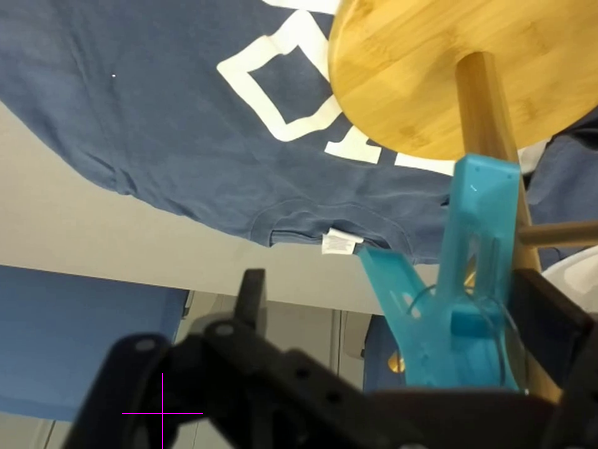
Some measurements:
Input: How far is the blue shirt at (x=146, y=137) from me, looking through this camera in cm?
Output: 35 cm
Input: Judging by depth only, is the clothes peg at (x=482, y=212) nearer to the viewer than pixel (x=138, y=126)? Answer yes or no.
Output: yes
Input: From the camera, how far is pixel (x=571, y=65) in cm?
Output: 25 cm
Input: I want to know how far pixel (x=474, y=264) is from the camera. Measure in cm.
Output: 15 cm
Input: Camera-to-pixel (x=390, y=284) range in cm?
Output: 19 cm
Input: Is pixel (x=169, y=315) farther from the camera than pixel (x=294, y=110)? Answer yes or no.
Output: yes
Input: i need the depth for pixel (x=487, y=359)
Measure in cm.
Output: 15 cm
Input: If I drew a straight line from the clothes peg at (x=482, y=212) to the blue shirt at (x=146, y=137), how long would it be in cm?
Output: 27 cm
